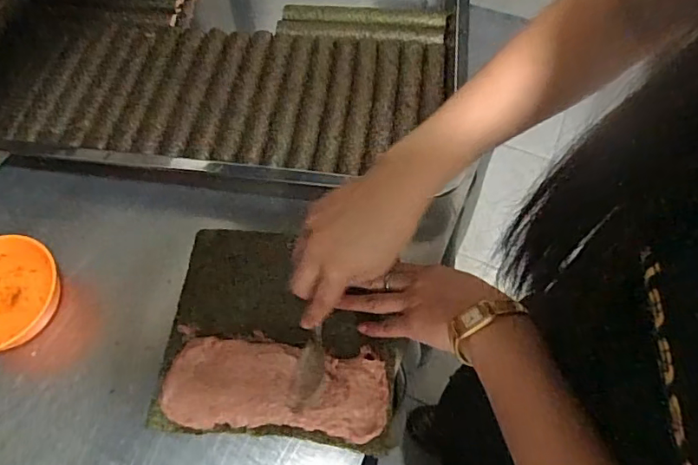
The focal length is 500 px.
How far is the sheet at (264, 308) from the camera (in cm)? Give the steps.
Endpoints: (160, 369), (402, 371)
Actual size: about 21.5 cm
Size in pixels = sqrt((402 - 160)^2 + (371 - 369)^2) = 242 px
Distance from the camera = focal length * actual size / size in pixels = 500 * 21.5 / 242 = 44.4 cm
